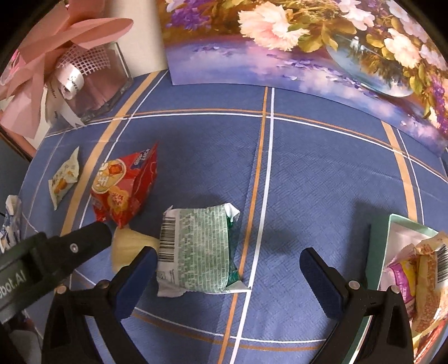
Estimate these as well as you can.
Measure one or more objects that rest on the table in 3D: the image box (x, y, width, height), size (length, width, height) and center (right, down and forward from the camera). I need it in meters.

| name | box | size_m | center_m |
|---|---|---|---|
| green snack packet | [157, 203, 91, 94] | [0.064, 0.062, 0.027] | [-0.019, 0.052, 0.115] |

